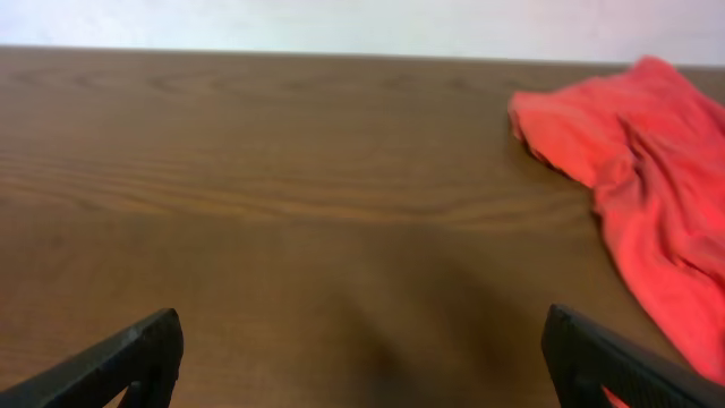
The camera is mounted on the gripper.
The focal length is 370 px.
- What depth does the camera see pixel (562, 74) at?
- about 52.2 centimetres
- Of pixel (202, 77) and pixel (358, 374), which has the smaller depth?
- pixel (358, 374)
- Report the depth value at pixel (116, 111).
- about 45.0 centimetres
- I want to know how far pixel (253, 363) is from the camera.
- about 23.8 centimetres
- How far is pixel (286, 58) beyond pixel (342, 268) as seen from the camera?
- about 26.2 centimetres
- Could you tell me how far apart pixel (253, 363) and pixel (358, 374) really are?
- about 6.9 centimetres
